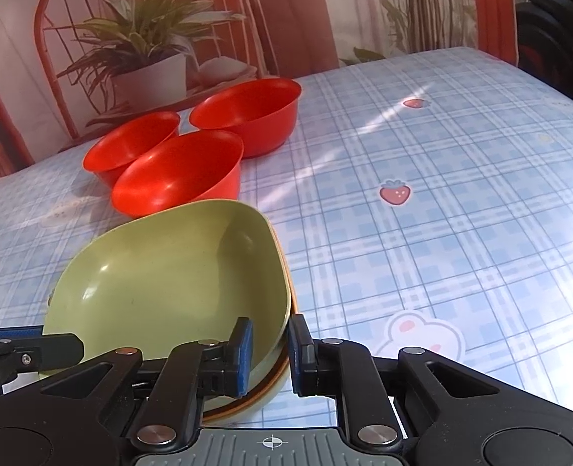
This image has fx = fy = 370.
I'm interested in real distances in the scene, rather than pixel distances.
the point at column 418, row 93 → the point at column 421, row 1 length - 29.9 cm
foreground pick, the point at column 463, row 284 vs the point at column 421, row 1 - the point at column 463, row 284
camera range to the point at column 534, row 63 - 65.3 cm
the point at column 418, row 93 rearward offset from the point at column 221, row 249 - 18.9 cm
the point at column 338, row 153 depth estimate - 34.4 cm
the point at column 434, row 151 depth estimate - 31.5 cm
